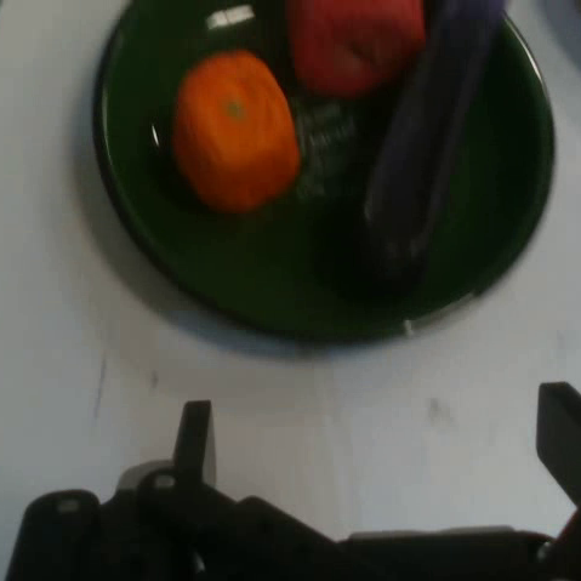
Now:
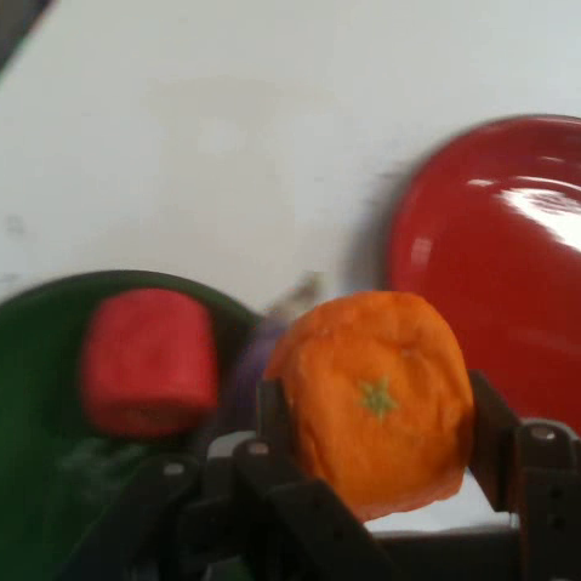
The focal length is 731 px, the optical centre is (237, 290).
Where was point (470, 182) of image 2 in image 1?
out of view
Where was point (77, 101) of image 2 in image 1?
out of view
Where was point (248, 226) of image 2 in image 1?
out of view
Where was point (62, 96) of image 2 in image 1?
out of view
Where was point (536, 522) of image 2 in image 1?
on the gripper
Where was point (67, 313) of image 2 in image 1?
out of view
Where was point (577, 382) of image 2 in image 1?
out of view
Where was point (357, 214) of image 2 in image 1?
out of view
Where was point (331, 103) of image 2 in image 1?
out of view
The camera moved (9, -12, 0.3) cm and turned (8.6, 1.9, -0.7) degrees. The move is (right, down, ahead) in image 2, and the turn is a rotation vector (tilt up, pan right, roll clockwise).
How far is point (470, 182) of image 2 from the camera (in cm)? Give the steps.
In image 1: out of view, so can't triangulate
Depth ≈ 48.6 cm
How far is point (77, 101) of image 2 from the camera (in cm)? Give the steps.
In image 1: out of view, so can't triangulate
Depth ≈ 48.4 cm
